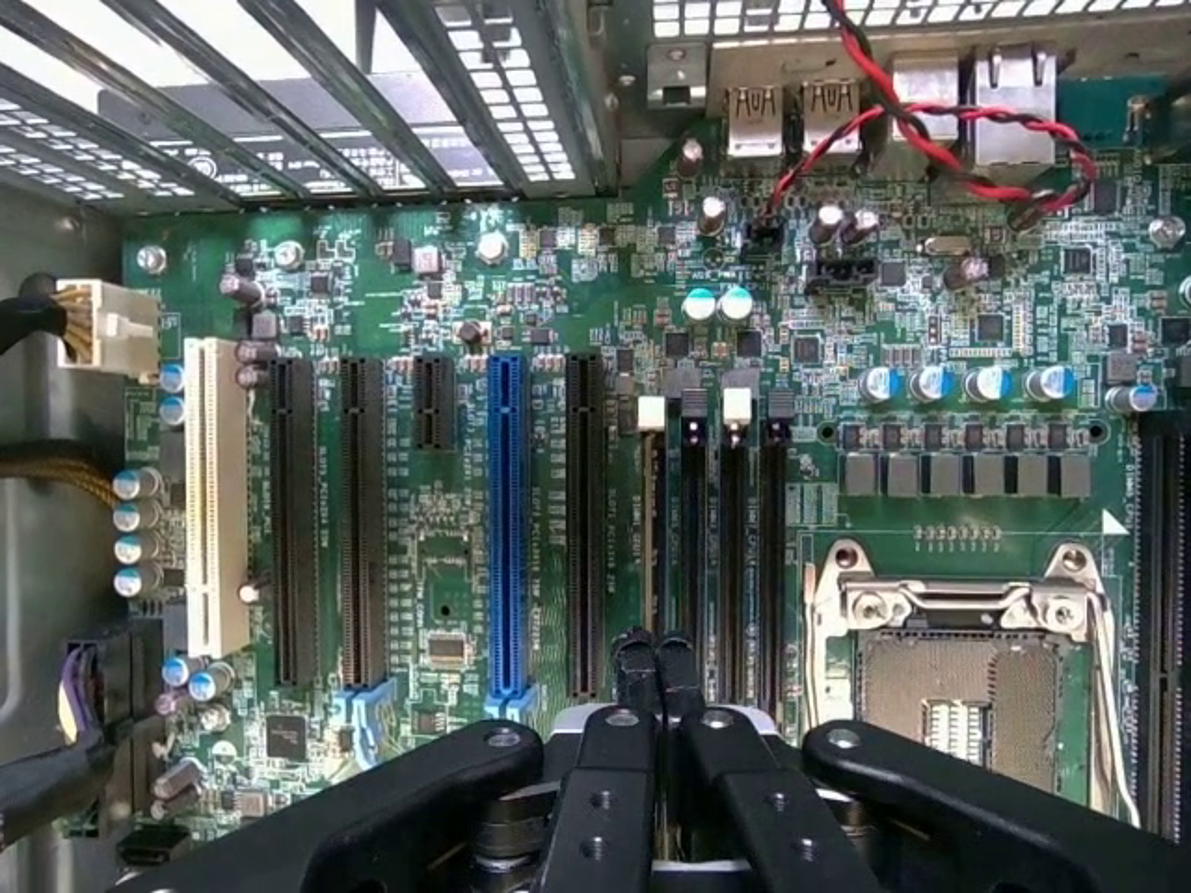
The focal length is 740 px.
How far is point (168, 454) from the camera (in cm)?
20.6
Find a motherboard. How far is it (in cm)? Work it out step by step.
Position in the image: (460, 445)
Edge pixels: (156, 472), (1178, 451)
Apparent span = √((1178 − 156)² + (472 − 451)²) = 1022 px
Actual span ≈ 26.9 cm
Depth = focal length × actual span ÷ apparent span = 740 × 26.9 ÷ 1022 = 19.5 cm
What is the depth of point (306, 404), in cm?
20.2
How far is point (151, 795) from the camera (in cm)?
20.7
